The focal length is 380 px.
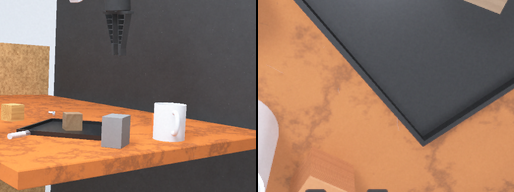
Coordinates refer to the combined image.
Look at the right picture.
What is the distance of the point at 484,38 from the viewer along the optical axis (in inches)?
12.38

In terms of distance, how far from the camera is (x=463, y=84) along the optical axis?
33.2cm

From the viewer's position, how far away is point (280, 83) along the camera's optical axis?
1.040ft

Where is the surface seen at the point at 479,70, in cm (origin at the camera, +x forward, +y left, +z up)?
(32.8, -7.8, 2.1)

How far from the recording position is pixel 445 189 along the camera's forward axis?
1.285 ft

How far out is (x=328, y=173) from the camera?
329 mm

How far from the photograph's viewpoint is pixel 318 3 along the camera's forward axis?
28.8cm

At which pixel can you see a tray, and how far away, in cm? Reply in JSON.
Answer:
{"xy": [440, 33], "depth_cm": 30.9}

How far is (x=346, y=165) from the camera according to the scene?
355 mm

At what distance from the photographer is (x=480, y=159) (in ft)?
1.239
